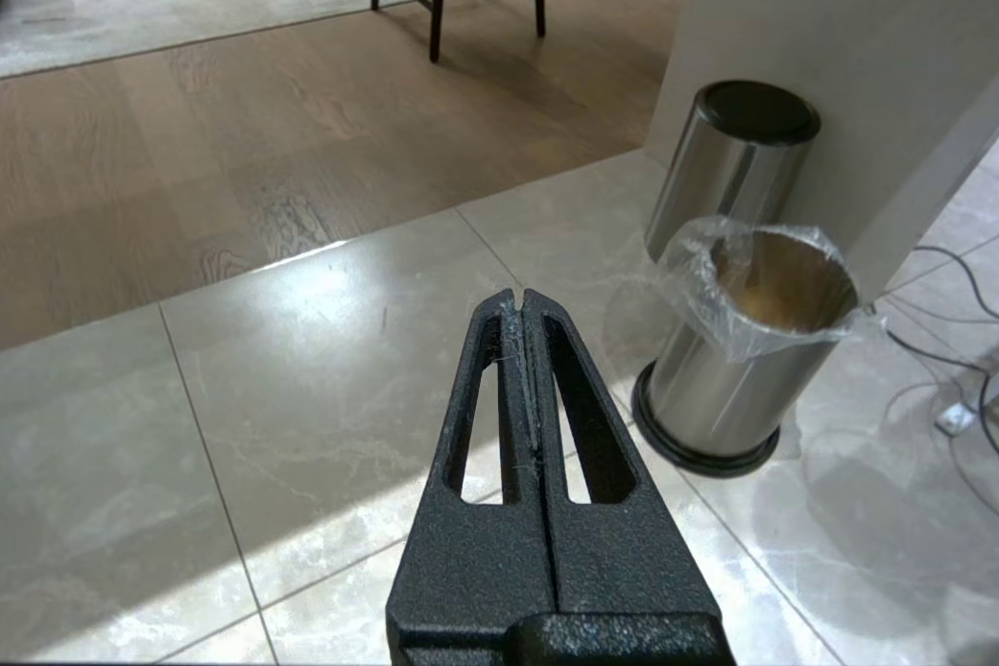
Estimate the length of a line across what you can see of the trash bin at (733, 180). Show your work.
True span ≈ 19.0 cm
Endpoints: (673, 158), (784, 199)
Apparent span = √((784 - 673)² + (199 - 158)²) = 118 px
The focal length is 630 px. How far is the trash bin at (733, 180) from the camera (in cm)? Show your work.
Distance from the camera = focal length · true span / apparent span = 630 · 19.0 / 118 = 101.4 cm
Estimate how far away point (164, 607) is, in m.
0.752
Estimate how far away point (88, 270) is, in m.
1.140
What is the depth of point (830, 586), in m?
0.798
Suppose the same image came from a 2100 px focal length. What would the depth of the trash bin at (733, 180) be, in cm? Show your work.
Distance from the camera = focal length · true span / apparent span = 2100 · 19.0 / 118 = 338.1 cm
